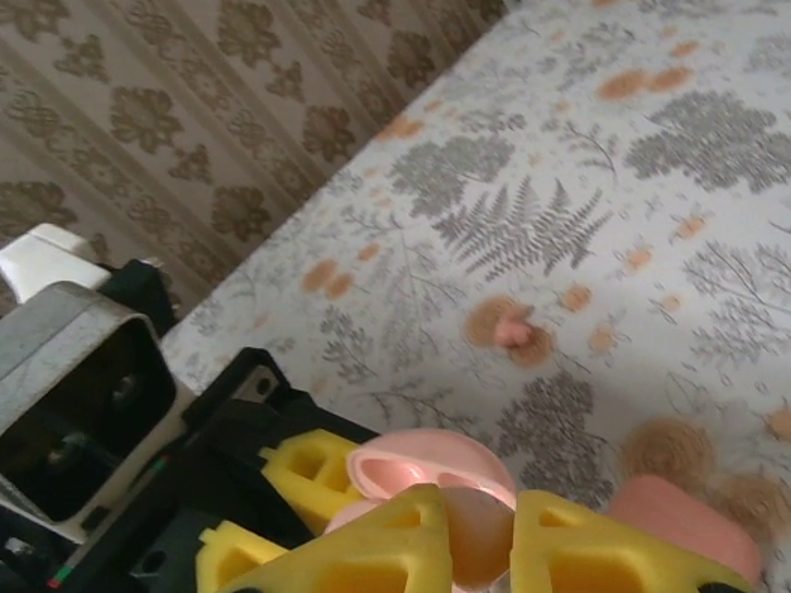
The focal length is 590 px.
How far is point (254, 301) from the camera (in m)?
0.560
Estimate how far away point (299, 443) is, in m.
0.172
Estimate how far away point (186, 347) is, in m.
0.570
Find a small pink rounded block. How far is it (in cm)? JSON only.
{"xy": [650, 503], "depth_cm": 23.1}
